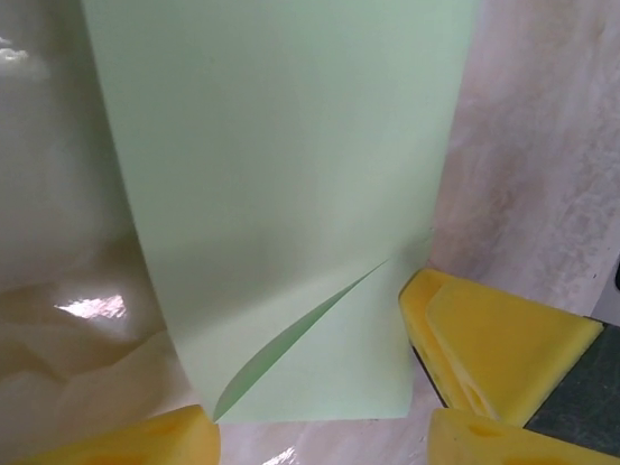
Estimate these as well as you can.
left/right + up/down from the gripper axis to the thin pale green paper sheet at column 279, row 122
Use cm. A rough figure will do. You'd move 1 cm to the left and 6 cm up.
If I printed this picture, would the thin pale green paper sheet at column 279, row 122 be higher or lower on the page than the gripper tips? In the picture, the thin pale green paper sheet at column 279, row 122 appears higher than the gripper tips.
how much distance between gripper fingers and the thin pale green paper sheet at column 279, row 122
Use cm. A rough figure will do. 6 cm from the fingertips.
